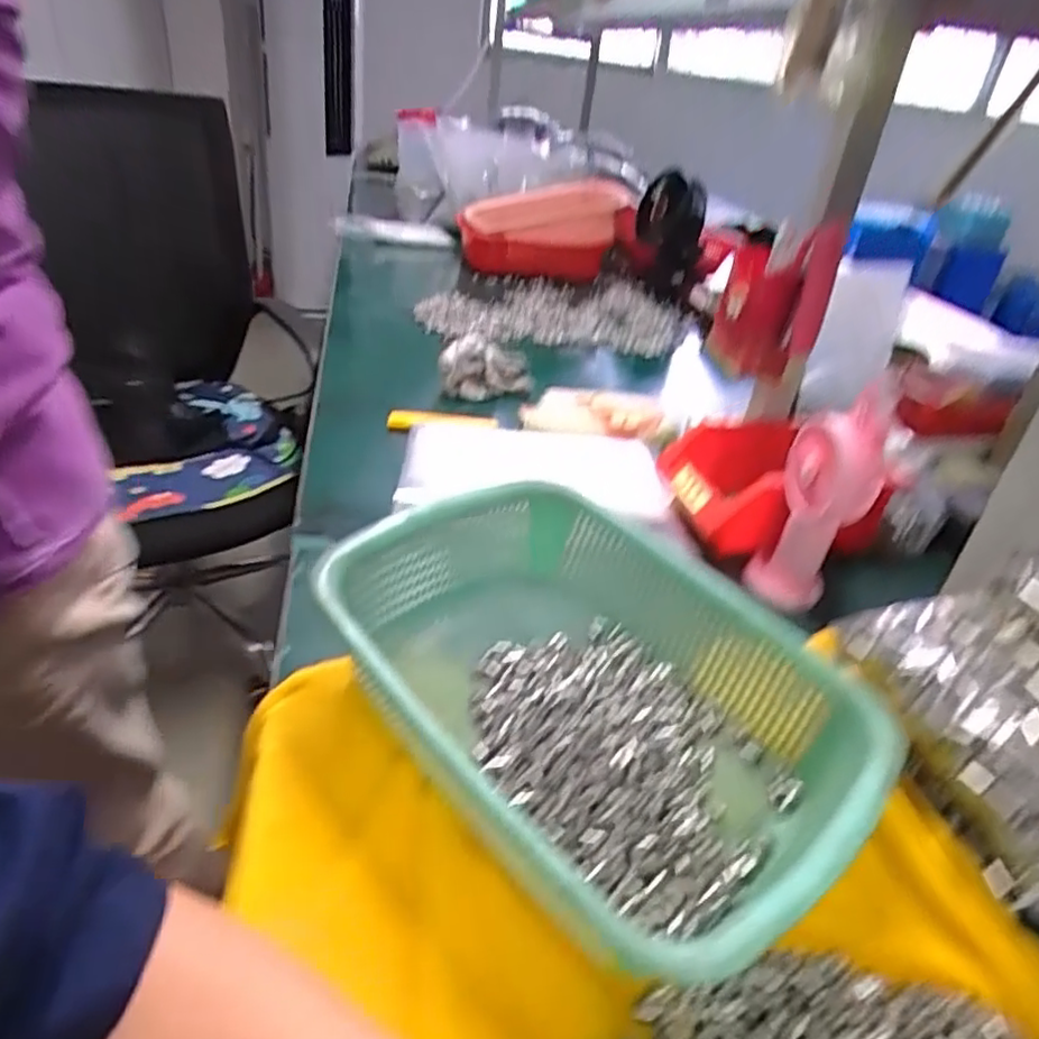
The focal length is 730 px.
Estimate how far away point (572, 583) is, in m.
0.374
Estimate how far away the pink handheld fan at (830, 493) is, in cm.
55.2
